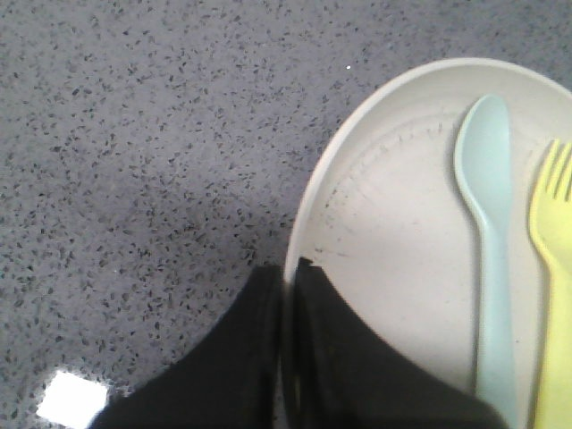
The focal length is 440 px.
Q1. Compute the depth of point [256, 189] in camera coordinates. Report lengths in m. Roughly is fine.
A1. 0.20 m or so.

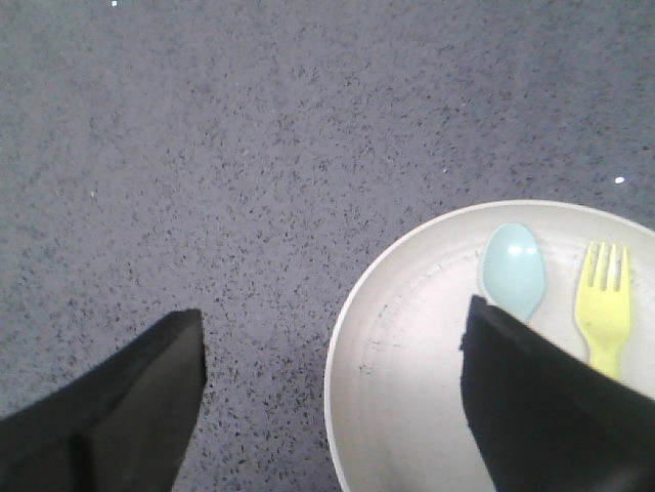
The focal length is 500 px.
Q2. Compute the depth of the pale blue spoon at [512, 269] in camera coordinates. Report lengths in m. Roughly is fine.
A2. 0.27 m or so.

